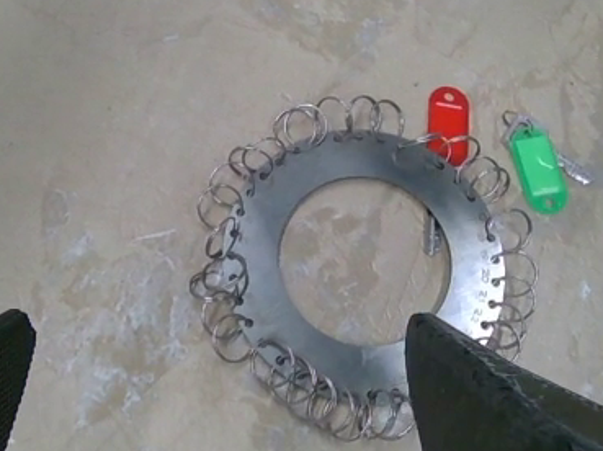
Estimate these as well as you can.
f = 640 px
Q1. Given a 45 mm finger opening, is the green key at column 533, row 152 too wide?
Options: Yes | No
A1. No

Q2. Right or left? Which way must the red key at column 450, row 107 be moved for it to appear horizontally centred in the photo?
Options: left | right
A2. left

Q3. Camera stays still; the green key at column 533, row 152 moves. Right or left to be horizontally centred?
Options: right | left
A3. left

